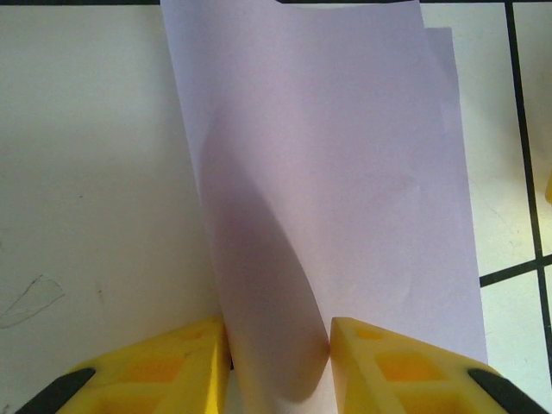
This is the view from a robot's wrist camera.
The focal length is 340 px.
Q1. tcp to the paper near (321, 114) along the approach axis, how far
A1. About 34mm, forward only.

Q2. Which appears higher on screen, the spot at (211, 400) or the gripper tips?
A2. In the picture, the gripper tips appear higher than the spot at (211, 400).

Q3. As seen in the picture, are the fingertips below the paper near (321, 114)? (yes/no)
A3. Yes.

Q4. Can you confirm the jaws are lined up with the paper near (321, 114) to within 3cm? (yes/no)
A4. no

